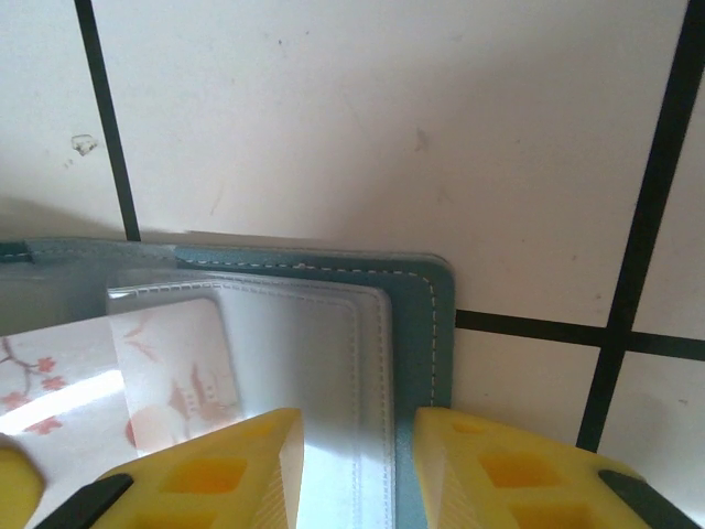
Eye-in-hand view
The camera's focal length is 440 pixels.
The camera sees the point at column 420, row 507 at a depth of 98mm.
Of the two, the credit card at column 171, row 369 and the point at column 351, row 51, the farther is the credit card at column 171, row 369.
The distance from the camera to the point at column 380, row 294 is 81mm.
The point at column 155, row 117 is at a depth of 85mm.
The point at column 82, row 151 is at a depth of 93mm.
